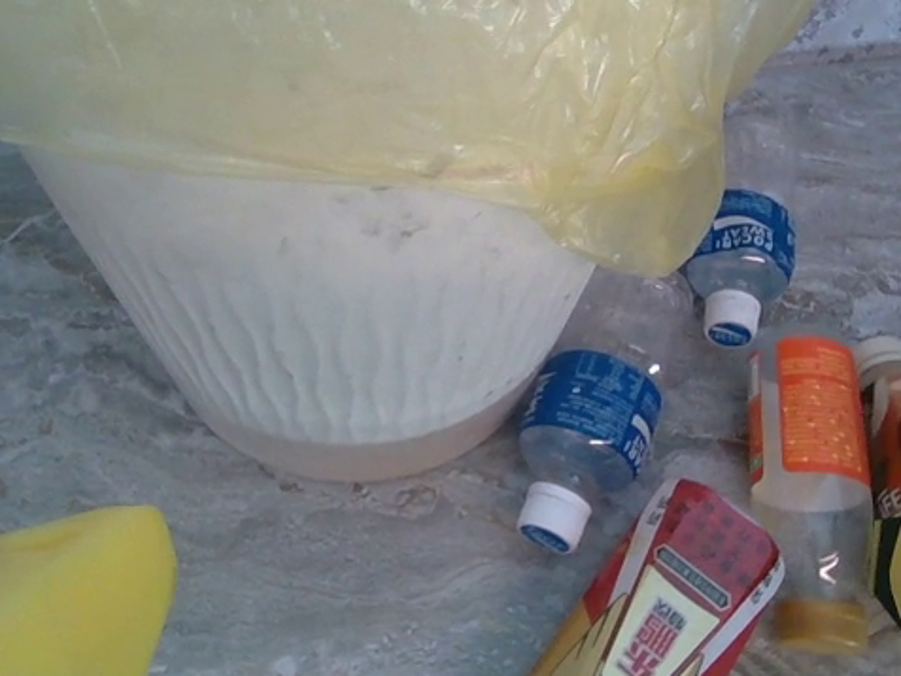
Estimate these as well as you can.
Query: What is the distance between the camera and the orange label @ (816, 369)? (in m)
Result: ~0.384 m
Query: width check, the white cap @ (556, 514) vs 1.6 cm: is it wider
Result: Yep
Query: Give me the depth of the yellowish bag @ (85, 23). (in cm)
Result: ~13.3 cm
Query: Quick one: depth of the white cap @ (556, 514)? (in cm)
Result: ~33.6 cm
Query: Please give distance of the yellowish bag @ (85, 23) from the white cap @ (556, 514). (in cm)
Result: ~27.3 cm
